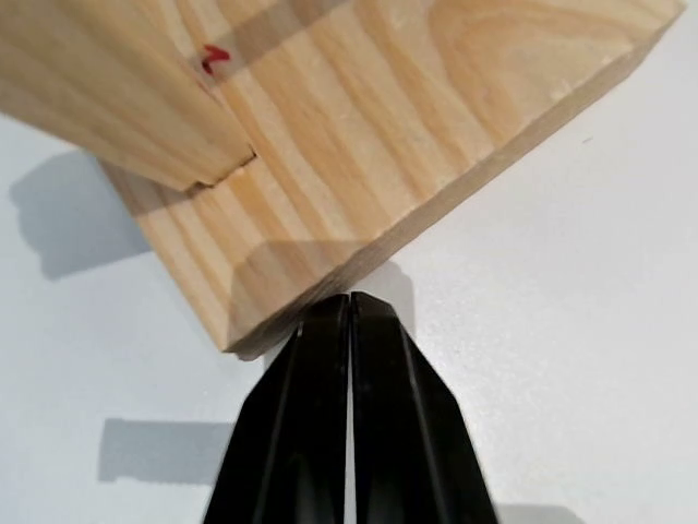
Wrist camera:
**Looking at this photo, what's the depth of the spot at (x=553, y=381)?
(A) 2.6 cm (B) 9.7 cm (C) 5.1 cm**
B

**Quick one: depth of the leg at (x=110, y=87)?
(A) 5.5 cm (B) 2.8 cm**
A

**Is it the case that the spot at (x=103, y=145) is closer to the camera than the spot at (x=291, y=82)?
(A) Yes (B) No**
A

